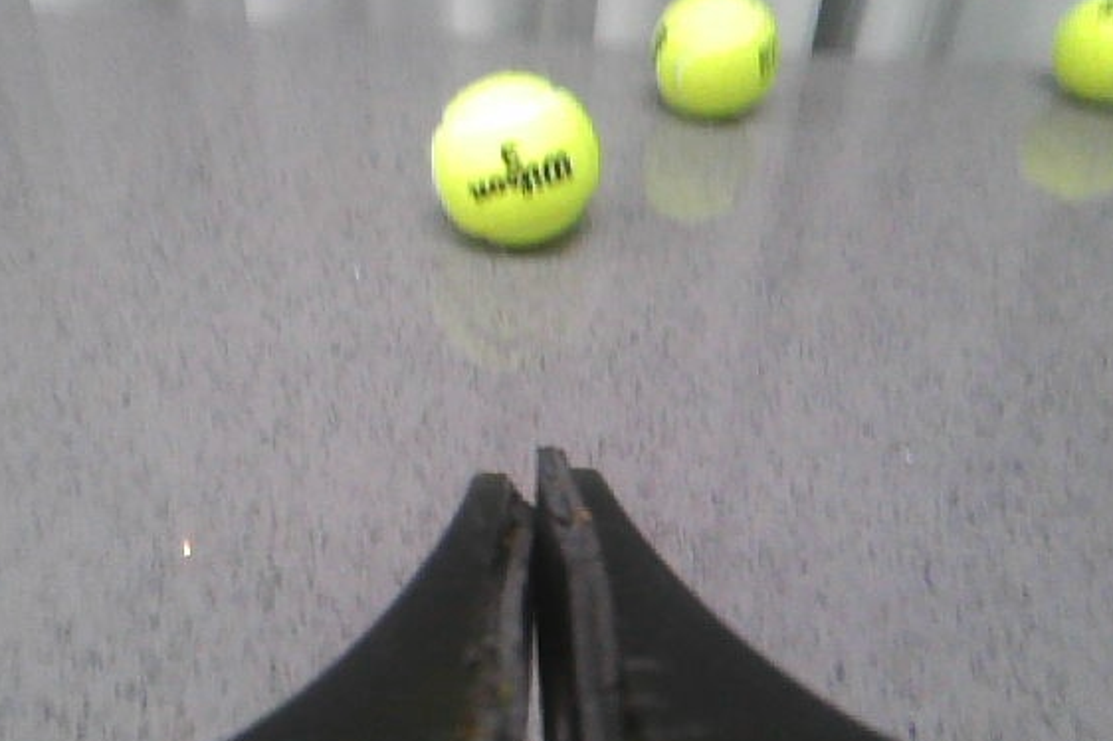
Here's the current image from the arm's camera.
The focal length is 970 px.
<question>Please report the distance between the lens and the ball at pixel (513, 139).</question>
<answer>~36.3 cm</answer>
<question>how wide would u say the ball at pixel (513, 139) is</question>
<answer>~6.5 cm</answer>
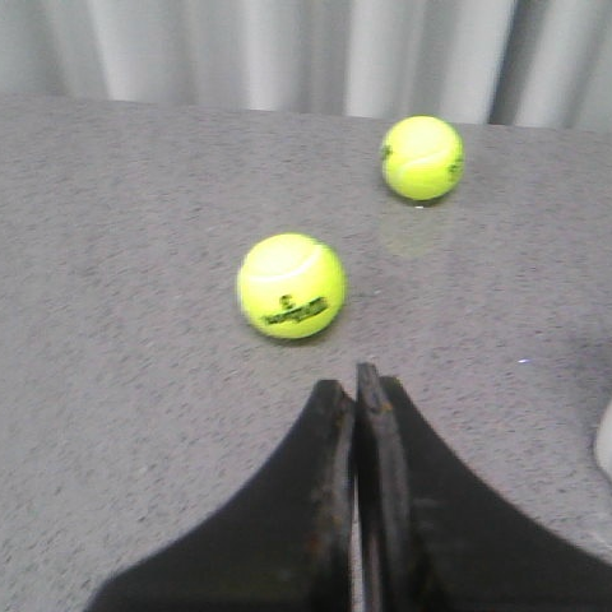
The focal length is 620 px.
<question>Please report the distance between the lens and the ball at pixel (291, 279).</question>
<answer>~37.1 cm</answer>
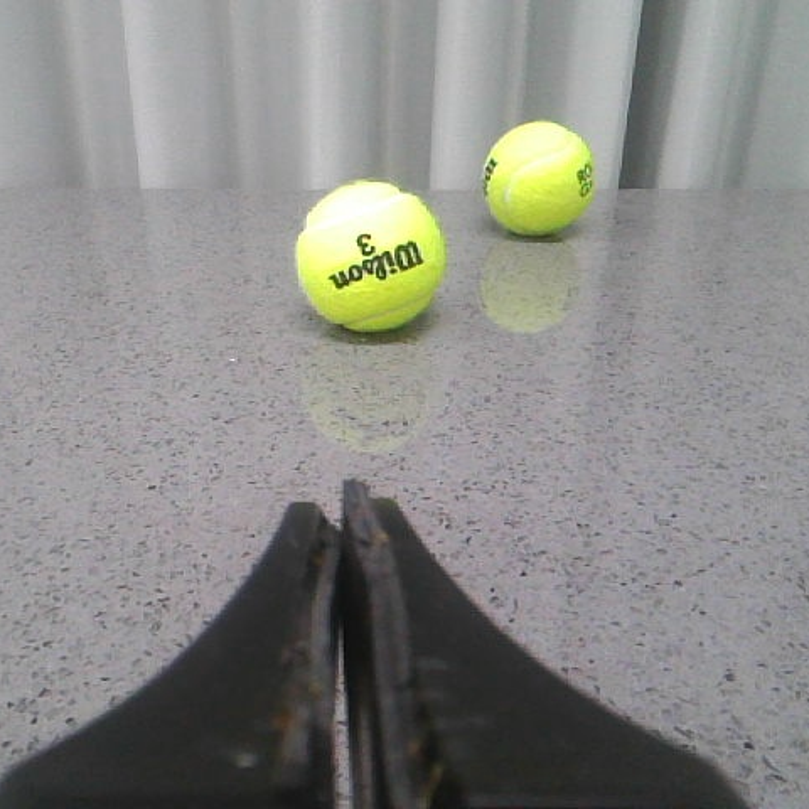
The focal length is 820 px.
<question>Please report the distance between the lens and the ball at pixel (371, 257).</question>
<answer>~34.9 cm</answer>
